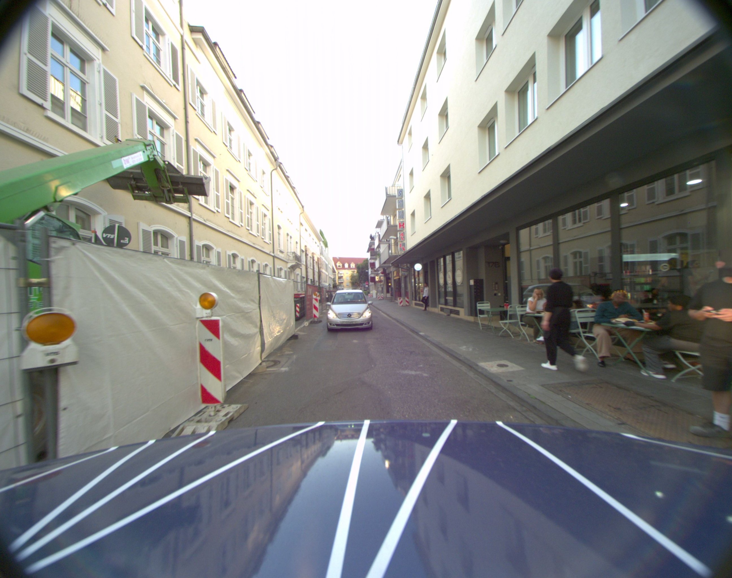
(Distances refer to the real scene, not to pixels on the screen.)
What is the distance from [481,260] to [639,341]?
7.25 meters

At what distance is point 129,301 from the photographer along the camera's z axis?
7.36 ft

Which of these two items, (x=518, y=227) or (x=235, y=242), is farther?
(x=235, y=242)

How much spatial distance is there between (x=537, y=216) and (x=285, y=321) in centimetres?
715

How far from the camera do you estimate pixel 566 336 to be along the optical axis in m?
3.97

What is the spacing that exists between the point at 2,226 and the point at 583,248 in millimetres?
12105

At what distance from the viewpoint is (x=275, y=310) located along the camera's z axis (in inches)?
243

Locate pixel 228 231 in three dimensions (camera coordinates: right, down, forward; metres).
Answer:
(-7.66, -3.33, 14.22)

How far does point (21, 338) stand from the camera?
5.08ft

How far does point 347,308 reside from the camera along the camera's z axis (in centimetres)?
1009

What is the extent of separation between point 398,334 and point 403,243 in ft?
51.6

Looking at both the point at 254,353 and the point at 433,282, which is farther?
the point at 433,282

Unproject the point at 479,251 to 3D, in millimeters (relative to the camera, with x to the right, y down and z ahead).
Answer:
(4700, -1708, 10809)

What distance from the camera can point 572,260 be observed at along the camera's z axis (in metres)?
7.58

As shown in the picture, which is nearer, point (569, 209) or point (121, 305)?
point (121, 305)

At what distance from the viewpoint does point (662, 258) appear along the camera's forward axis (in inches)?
297

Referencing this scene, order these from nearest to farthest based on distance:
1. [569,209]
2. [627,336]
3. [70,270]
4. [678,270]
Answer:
[70,270] < [627,336] < [569,209] < [678,270]

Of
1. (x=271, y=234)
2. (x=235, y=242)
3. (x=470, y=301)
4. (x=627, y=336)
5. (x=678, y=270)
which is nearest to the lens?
(x=627, y=336)

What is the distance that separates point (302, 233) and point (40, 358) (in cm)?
3915

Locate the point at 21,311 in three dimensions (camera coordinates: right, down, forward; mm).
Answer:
(-2108, 120, 1565)

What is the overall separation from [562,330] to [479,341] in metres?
3.55

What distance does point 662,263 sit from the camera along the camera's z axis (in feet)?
24.8

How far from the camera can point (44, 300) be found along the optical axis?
1659mm
